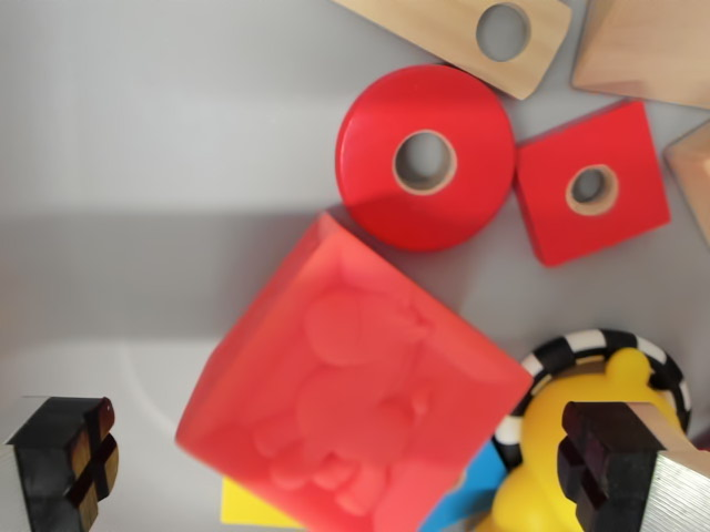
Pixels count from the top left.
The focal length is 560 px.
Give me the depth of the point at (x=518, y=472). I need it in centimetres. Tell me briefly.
The range from the camera to the point at (x=518, y=472) is 16.5 cm.
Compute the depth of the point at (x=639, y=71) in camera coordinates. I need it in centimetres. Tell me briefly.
The estimated depth of the point at (x=639, y=71) from the camera is 14.2 cm.
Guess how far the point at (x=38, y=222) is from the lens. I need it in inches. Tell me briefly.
The camera sees the point at (x=38, y=222) at a depth of 6.0 in.
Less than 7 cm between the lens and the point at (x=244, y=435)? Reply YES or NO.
NO
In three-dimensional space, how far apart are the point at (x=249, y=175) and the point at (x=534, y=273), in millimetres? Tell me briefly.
Between the point at (x=249, y=175) and the point at (x=534, y=273), the distance is 86 mm.
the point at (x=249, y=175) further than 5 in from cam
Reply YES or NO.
YES
